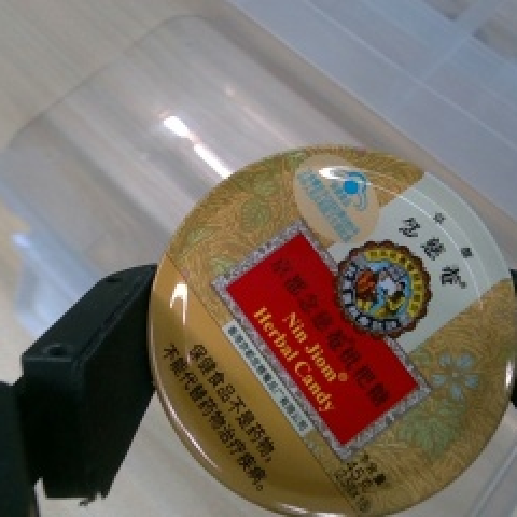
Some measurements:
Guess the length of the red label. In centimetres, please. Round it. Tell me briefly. The longest measurement of the red label is around 3 centimetres.
